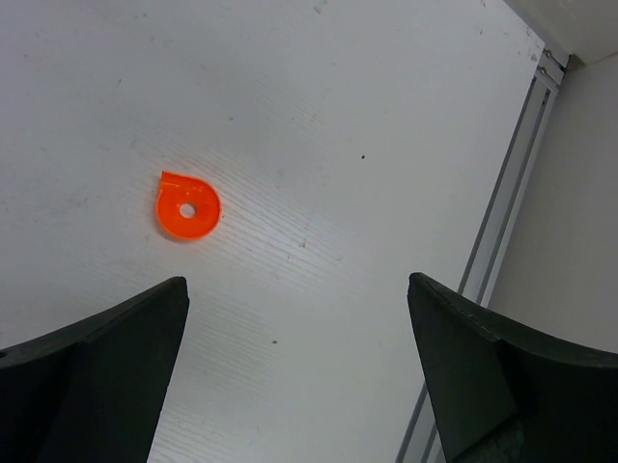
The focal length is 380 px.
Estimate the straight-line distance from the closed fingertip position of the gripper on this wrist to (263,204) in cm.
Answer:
18.6

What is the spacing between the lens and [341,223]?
354 millimetres

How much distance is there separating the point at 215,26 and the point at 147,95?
0.282 feet

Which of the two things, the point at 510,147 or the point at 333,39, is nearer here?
the point at 333,39

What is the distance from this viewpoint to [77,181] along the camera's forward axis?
0.274m

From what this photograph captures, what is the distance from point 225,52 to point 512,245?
38.5 cm

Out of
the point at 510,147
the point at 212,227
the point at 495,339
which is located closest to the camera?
the point at 495,339

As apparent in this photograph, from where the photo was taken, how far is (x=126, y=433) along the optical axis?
98 mm

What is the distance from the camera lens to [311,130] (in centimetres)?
34.8

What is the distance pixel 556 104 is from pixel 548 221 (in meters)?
0.182

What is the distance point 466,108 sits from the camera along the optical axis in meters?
0.424

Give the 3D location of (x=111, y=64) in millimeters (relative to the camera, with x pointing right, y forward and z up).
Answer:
(-151, 287, 129)

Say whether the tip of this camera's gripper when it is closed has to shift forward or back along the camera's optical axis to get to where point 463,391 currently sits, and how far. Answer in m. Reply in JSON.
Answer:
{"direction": "back", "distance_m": 0.055}

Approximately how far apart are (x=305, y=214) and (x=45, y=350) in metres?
0.271

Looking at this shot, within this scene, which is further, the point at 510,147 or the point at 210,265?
the point at 510,147

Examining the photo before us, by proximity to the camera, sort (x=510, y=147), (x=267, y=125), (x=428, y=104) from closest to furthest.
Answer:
(x=267, y=125), (x=428, y=104), (x=510, y=147)

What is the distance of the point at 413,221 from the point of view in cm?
38.6

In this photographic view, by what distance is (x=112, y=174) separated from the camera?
283 mm

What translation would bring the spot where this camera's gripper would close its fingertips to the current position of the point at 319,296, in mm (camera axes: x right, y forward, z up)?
(12, 192, -36)

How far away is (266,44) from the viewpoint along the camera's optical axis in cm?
33.6

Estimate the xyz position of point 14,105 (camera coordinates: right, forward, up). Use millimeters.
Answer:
(-206, 262, 89)

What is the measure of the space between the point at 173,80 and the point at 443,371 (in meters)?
0.294

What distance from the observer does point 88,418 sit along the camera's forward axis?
82mm

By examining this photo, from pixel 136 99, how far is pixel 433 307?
0.276m

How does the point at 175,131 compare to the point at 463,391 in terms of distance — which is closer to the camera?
the point at 463,391

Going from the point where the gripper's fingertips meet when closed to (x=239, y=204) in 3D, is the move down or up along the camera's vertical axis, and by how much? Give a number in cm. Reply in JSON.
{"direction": "up", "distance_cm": 4.4}

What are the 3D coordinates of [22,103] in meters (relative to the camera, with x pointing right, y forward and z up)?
(-0.201, 0.263, 0.091)
